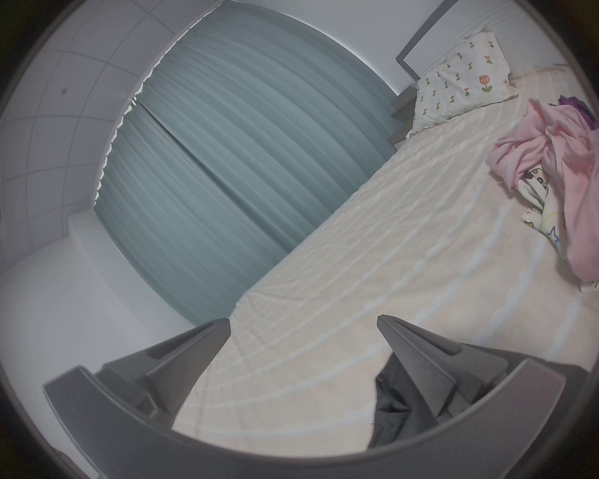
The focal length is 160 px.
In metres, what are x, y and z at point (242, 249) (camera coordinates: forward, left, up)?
(1.390, 0.506, -0.092)

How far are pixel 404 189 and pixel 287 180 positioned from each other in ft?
2.986

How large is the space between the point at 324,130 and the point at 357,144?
277 millimetres

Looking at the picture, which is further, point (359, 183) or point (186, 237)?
point (186, 237)

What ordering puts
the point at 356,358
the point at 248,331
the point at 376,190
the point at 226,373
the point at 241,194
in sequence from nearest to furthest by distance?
the point at 356,358
the point at 226,373
the point at 248,331
the point at 376,190
the point at 241,194

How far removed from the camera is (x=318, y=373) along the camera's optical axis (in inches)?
8.65

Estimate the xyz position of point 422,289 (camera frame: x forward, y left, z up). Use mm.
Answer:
(198, -182, -74)

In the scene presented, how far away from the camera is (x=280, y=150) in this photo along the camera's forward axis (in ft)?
3.702

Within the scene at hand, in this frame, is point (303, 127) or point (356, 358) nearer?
point (356, 358)

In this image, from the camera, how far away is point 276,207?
49.71 inches

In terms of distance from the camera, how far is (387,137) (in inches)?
43.74

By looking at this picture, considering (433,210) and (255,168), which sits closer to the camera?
(433,210)

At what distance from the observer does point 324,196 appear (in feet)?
4.038

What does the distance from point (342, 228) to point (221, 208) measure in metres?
1.074

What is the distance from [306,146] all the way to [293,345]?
4.045 ft

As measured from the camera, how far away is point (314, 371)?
227mm

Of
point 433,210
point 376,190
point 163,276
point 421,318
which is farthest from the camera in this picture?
point 163,276

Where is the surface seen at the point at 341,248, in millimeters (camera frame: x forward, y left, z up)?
(522, -139, -28)

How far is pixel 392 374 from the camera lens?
134mm

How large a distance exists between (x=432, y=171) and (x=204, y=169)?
1498mm

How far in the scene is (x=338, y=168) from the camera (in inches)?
45.83

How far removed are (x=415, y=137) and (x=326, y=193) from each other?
0.722 meters

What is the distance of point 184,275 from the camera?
59.29 inches
